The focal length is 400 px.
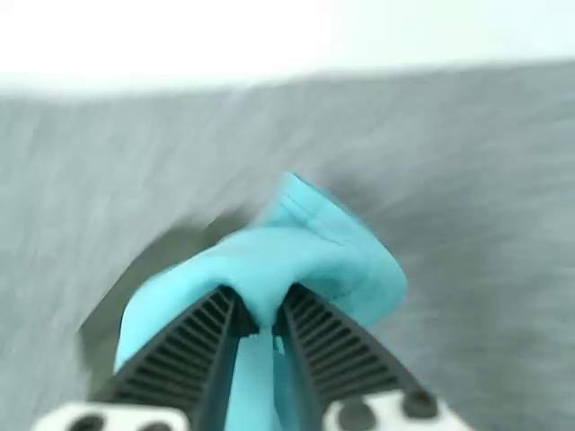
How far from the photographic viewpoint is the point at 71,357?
310 mm

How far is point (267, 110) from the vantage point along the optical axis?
0.354 m

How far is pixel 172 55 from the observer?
0.360 metres

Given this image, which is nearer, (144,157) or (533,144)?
(533,144)

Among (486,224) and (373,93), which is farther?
(373,93)

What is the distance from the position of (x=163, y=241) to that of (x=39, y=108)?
20.5 cm

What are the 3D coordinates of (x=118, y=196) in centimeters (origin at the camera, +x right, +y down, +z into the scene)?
(-14.5, -1.7, 35.1)

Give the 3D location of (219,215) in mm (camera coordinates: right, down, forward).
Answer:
(-54, 0, 329)

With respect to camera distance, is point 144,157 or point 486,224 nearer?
point 486,224

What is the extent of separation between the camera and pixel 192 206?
1.101 feet

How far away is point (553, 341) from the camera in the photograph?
10.23 inches

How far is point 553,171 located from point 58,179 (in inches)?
15.96

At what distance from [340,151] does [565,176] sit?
16.4 cm

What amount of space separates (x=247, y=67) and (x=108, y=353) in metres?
0.255

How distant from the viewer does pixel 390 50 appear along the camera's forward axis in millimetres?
333

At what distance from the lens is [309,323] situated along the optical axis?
106 millimetres

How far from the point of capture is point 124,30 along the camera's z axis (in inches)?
13.51
